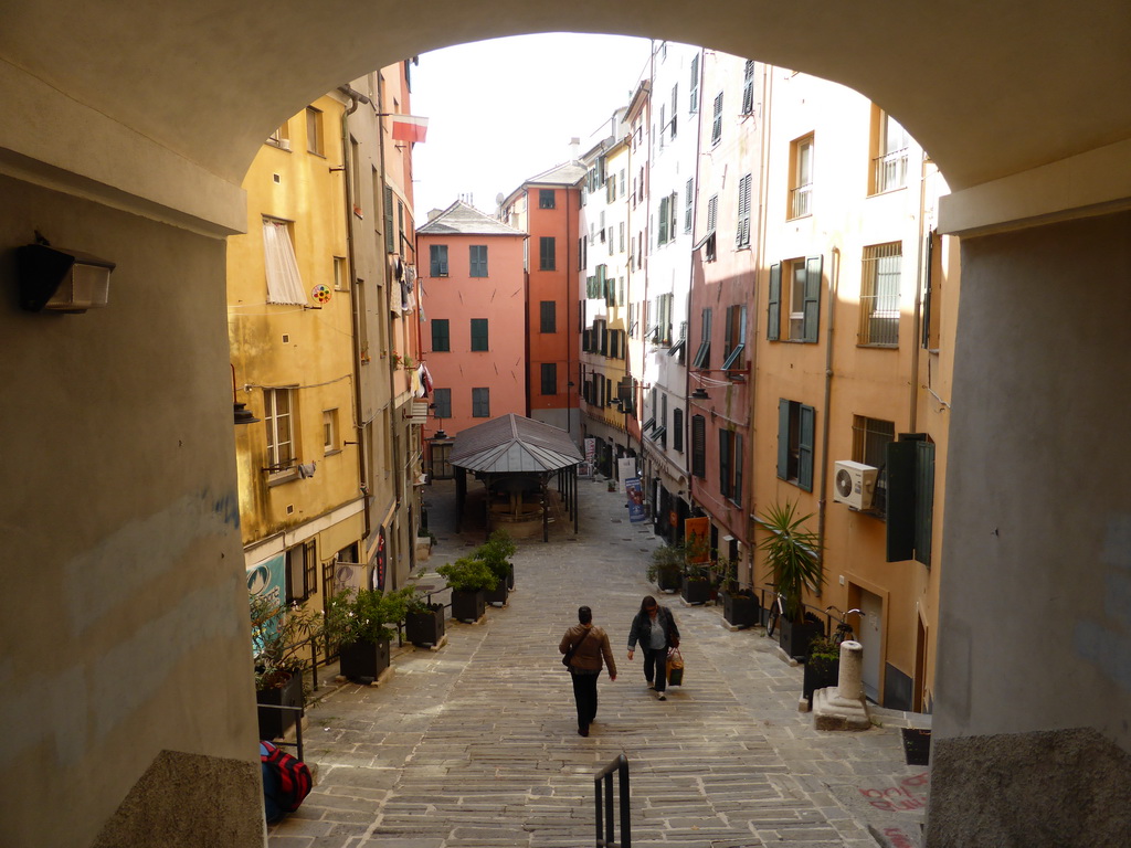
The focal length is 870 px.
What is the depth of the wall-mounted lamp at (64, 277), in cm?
318.9
